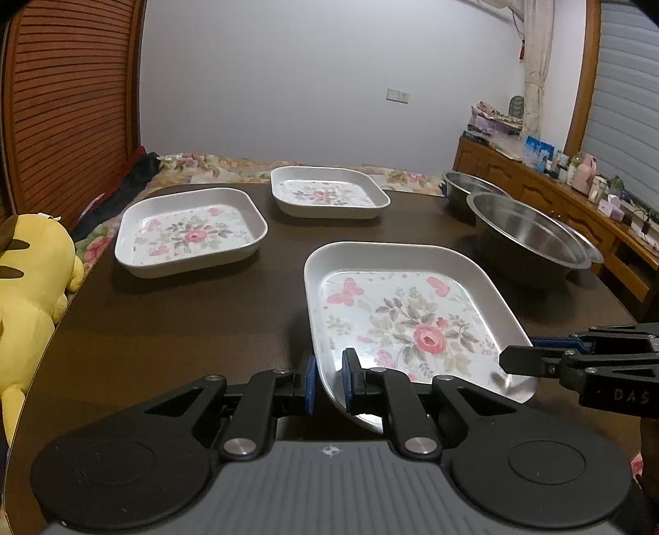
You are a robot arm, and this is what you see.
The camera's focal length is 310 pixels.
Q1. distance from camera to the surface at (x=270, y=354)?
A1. Close to 19.3 cm.

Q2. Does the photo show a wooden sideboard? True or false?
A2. true

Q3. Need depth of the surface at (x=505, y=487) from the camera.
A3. Maybe 4.0 cm.

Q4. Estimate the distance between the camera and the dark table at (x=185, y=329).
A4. It's 19.8 cm away.

